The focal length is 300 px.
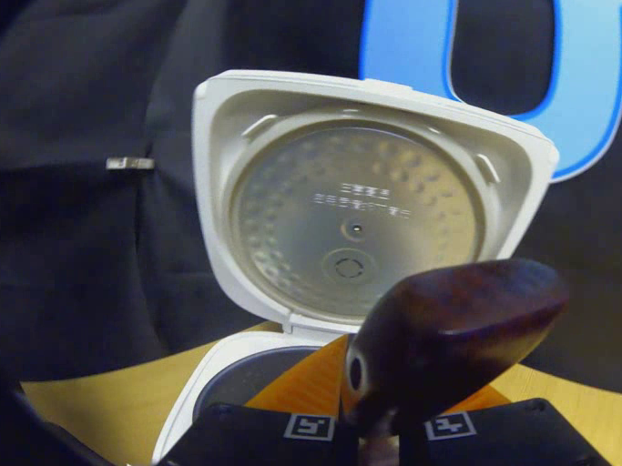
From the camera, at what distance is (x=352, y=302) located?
0.791 feet

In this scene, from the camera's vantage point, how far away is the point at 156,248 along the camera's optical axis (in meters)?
0.685

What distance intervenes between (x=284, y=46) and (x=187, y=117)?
0.983ft

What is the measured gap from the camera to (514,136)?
0.420 feet

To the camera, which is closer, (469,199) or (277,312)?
(469,199)

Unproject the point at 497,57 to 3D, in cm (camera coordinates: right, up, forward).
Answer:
(16.9, 18.9, 18.7)

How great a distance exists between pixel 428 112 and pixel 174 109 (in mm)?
588

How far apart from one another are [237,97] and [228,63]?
320mm

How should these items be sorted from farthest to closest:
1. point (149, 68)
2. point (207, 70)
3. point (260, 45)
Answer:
point (149, 68)
point (207, 70)
point (260, 45)

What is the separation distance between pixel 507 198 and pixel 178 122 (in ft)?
2.047

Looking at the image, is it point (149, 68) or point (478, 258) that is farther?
point (149, 68)

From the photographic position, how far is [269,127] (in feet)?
0.552

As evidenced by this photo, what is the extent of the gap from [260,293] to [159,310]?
640mm

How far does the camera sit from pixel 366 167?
170mm

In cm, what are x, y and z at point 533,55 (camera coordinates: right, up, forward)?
(19.3, 18.4, 15.9)

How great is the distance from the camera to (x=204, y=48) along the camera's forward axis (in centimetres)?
38.7

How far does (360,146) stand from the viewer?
0.163 metres

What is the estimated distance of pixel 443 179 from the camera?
163 mm

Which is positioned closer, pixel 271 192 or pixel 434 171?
pixel 434 171

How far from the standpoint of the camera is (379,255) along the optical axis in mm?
207

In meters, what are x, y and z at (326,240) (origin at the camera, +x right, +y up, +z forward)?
(0.011, -0.006, 0.210)

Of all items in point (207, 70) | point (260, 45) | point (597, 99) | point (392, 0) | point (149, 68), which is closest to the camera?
point (597, 99)

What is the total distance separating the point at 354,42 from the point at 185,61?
35.7cm
